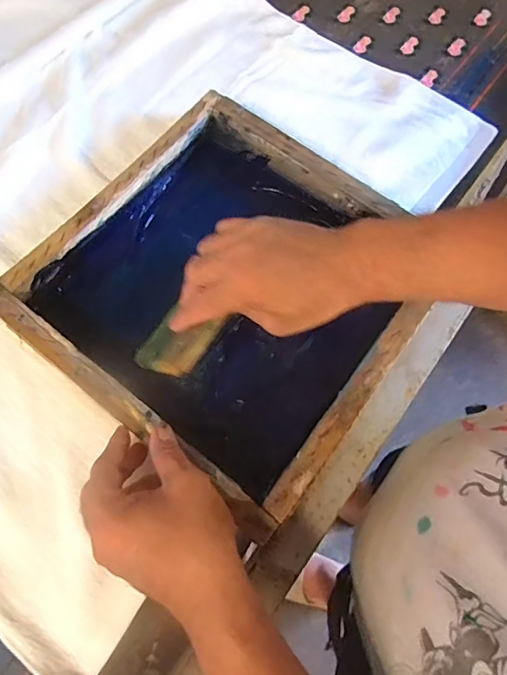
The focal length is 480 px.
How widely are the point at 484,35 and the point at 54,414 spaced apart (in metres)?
0.733

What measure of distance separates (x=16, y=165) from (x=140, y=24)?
0.876 feet

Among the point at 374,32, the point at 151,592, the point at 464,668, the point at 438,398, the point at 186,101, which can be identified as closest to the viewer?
the point at 464,668

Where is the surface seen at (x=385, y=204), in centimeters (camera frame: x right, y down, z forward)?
(13.2, -13.6, 48.2)

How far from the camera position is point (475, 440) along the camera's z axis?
0.368 m

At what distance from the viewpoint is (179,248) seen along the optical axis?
0.513 meters

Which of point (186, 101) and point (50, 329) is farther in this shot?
point (186, 101)

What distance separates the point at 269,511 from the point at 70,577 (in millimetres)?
171

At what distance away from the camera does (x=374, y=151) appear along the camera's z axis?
562 mm

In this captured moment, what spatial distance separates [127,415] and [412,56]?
0.591m

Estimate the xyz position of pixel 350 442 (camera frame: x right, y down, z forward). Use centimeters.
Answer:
(8.9, 9.6, 45.6)

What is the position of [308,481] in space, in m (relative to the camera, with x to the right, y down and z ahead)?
(0.043, 0.115, 0.398)

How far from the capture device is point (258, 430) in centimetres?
44.7

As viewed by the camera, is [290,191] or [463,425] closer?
[463,425]

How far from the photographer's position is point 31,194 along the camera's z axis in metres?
0.518

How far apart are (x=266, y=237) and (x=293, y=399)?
0.170m

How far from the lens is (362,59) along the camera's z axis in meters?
0.613

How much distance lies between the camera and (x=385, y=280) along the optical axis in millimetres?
350

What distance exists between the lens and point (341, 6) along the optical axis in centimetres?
65.7

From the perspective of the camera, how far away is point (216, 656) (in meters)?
0.300

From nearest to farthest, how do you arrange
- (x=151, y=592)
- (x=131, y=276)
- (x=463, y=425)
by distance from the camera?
(x=151, y=592)
(x=463, y=425)
(x=131, y=276)

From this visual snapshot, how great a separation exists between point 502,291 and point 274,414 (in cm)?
21.6

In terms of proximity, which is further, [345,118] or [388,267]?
[345,118]
